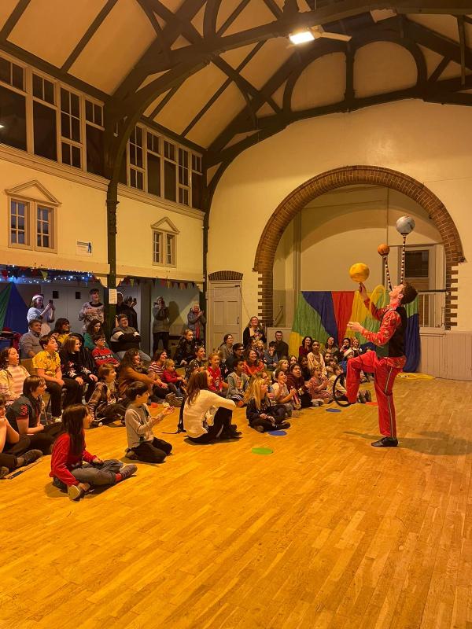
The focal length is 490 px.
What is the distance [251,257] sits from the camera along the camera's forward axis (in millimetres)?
14000

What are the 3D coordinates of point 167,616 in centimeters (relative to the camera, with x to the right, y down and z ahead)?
(-38, 167, 269)

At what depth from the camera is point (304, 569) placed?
3.20 meters

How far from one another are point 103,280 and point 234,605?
29.4 ft

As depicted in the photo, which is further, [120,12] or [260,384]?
[120,12]

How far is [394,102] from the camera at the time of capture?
1230 centimetres

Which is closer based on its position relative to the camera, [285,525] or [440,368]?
[285,525]

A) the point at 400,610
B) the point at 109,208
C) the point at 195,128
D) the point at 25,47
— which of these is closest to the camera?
the point at 400,610

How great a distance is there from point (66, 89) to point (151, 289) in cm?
671

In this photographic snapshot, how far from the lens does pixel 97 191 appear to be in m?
10.6

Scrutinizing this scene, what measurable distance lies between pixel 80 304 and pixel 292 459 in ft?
33.3

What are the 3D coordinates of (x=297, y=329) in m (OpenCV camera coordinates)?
(1.70, 0.42, 13.44)

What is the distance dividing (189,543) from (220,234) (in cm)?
1161

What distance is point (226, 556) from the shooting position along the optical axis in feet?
11.0

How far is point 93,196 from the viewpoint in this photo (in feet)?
34.6

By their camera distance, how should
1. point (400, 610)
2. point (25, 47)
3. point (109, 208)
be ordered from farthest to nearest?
1. point (109, 208)
2. point (25, 47)
3. point (400, 610)

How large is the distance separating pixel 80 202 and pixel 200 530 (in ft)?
26.8

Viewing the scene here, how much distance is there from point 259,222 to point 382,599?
38.7 ft

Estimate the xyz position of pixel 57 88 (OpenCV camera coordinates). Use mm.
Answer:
(-3564, -4504, 9695)

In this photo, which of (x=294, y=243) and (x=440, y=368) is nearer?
(x=440, y=368)

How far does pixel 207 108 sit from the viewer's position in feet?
42.6

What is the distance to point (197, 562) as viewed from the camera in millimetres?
3277

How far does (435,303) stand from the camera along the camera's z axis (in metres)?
13.3
